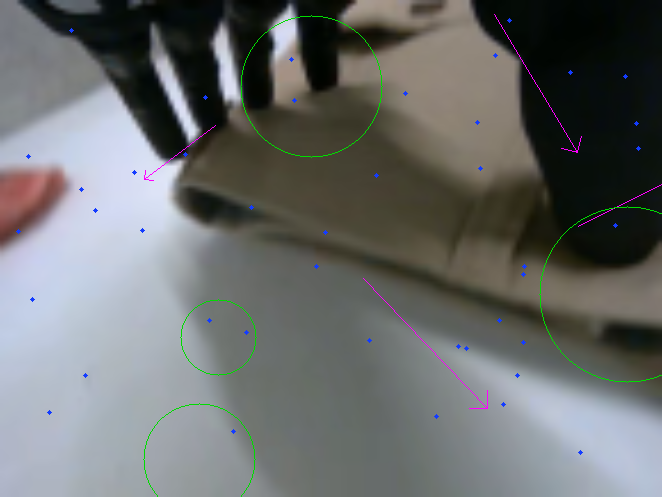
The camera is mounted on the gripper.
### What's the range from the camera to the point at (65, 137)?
~419 mm

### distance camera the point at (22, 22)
~485 mm

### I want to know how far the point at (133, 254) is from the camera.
~211 mm

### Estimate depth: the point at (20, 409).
~156 mm

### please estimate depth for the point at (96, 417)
~144 mm

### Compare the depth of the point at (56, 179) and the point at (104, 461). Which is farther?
the point at (56, 179)

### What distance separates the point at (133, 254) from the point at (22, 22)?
~473 mm

